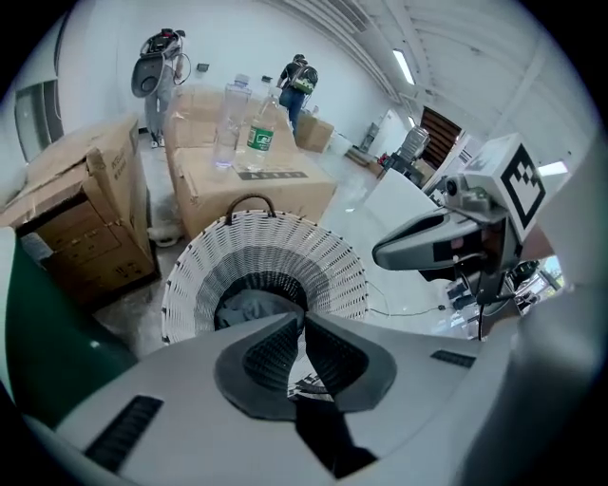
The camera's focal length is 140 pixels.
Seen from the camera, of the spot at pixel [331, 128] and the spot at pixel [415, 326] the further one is the spot at pixel [331, 128].
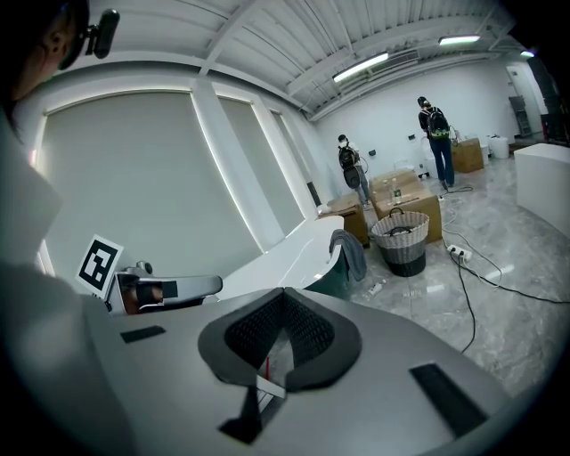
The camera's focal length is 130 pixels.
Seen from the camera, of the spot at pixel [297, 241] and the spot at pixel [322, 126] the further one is the spot at pixel [322, 126].
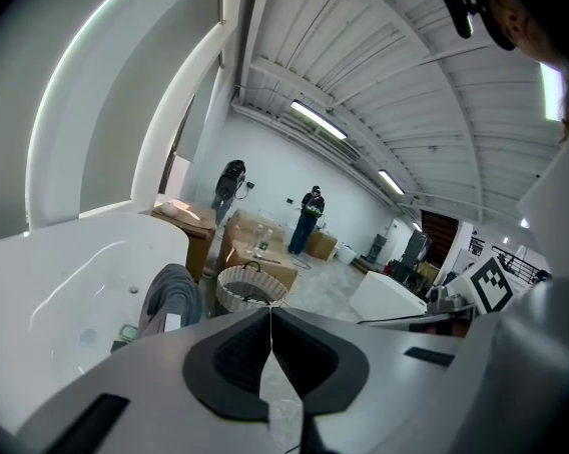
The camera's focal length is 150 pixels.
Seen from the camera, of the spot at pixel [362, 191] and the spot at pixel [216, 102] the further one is the spot at pixel [362, 191].
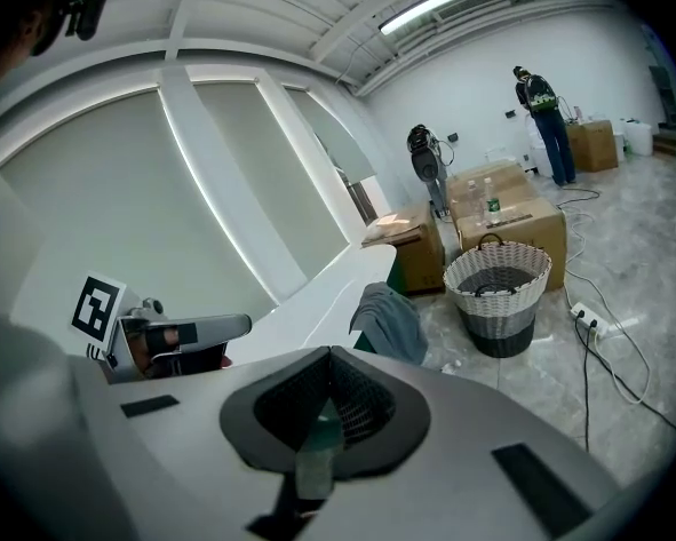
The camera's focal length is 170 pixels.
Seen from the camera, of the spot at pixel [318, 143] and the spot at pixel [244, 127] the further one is the spot at pixel [318, 143].
